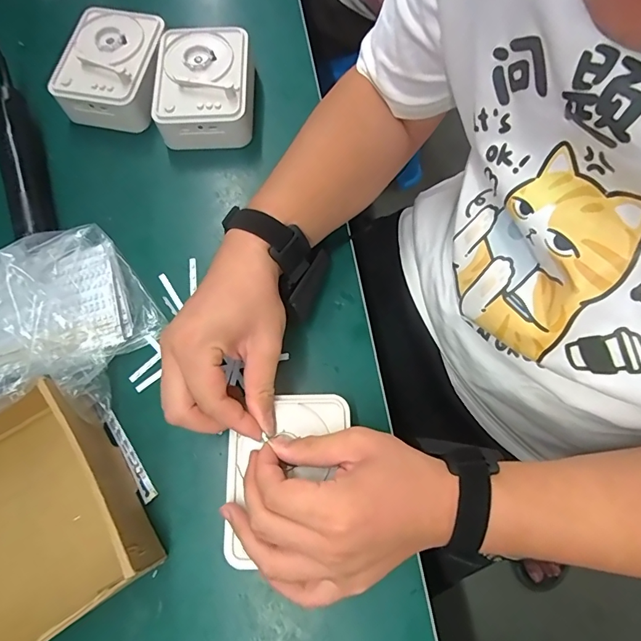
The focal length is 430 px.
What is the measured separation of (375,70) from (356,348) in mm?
251

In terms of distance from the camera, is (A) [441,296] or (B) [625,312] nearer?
(B) [625,312]

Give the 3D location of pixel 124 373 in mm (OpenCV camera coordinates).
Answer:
(-182, 49, 403)

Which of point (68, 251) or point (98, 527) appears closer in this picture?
point (98, 527)

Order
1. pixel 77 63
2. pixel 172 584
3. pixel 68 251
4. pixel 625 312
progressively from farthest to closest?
1. pixel 77 63
2. pixel 68 251
3. pixel 172 584
4. pixel 625 312

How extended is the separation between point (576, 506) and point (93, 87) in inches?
22.56

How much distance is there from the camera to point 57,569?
35.4 centimetres

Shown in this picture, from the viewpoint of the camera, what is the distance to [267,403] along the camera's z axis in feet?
1.09

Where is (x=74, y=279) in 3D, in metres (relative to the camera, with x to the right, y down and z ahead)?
(-0.236, -0.039, 0.416)

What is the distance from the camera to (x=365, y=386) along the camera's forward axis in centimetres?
40.0

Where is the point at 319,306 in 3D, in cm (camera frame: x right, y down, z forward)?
(-0.1, -1.3, 41.5)

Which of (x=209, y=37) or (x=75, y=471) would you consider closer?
(x=75, y=471)

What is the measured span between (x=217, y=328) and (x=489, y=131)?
0.788 ft

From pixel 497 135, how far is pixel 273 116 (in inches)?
11.08

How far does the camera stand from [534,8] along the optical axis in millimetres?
242

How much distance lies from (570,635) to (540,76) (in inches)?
45.58

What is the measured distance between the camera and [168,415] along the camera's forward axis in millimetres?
307

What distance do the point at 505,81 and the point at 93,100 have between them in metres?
0.40

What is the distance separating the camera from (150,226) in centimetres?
46.5

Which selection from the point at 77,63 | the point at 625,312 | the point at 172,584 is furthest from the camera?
the point at 77,63

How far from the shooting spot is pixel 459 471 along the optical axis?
1.002ft

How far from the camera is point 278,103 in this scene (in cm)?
50.4

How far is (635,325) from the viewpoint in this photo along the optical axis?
0.924 ft
